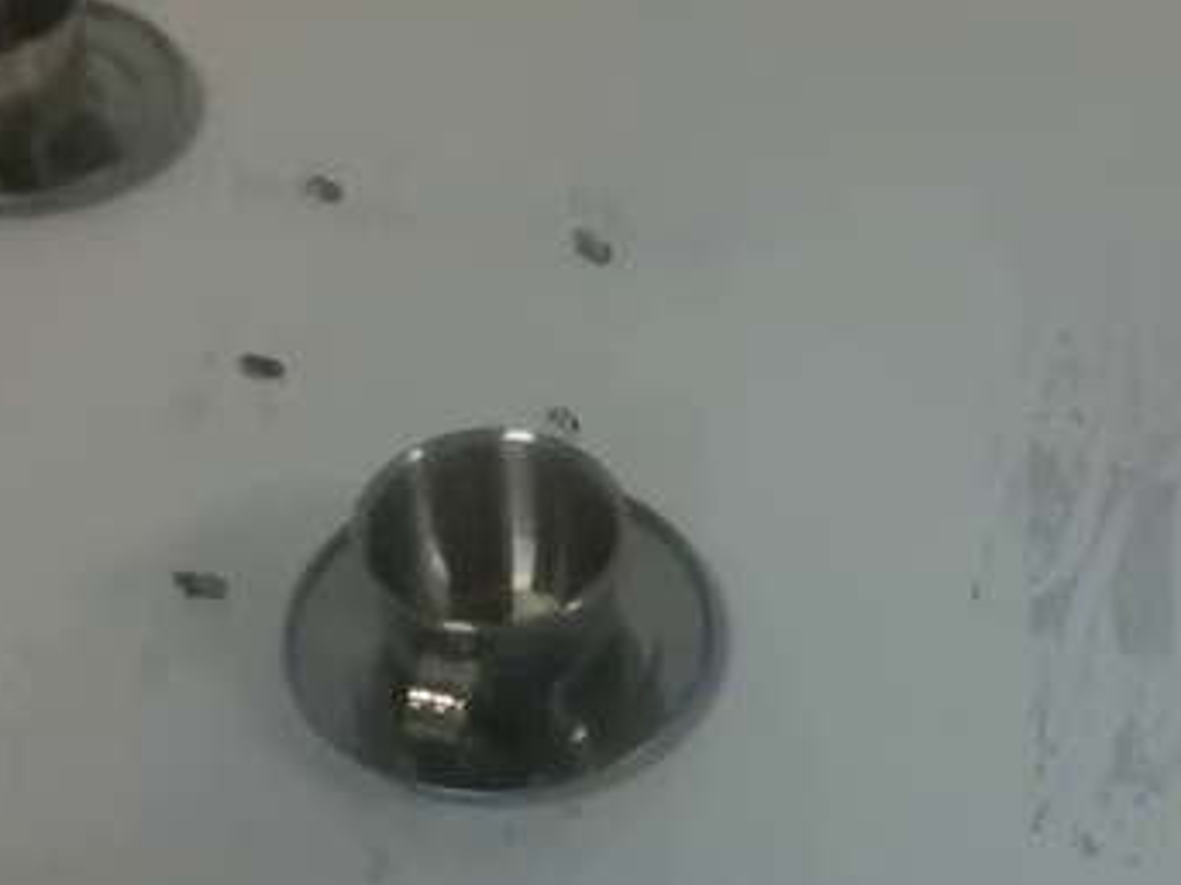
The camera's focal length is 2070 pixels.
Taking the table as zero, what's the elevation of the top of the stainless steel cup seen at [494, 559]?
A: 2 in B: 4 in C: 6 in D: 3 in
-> A
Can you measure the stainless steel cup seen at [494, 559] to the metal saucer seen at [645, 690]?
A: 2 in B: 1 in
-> A
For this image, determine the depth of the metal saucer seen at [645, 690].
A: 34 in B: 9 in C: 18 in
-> C
